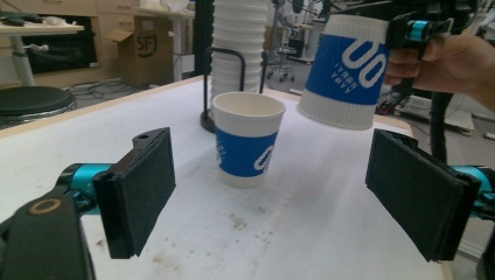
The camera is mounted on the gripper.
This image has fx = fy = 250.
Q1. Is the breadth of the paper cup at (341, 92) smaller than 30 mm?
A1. No.

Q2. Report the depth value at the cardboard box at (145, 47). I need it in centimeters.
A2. About 246.9 cm.

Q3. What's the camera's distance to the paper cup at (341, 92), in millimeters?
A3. About 223 mm.

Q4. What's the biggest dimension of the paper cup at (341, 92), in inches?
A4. About 3.6 in.

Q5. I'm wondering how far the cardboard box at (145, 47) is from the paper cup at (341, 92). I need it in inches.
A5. About 104.0 in.

